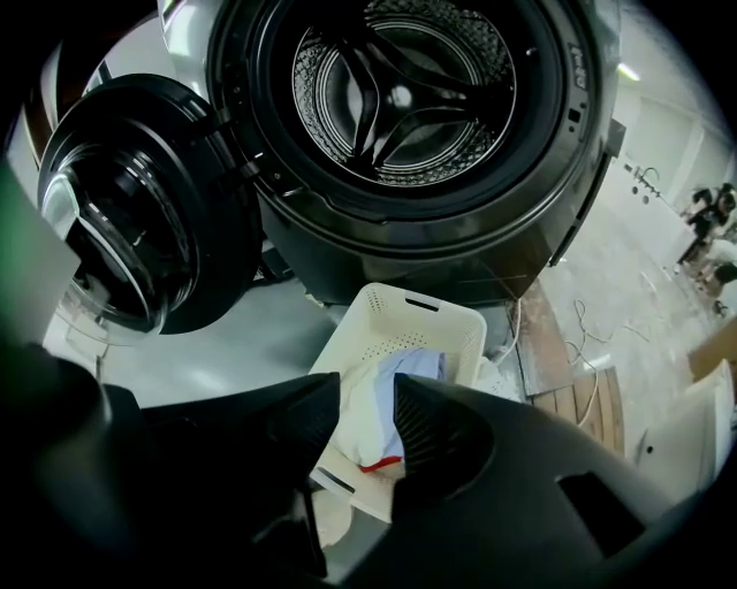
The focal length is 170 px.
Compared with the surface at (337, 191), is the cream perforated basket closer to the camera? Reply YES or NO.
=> NO
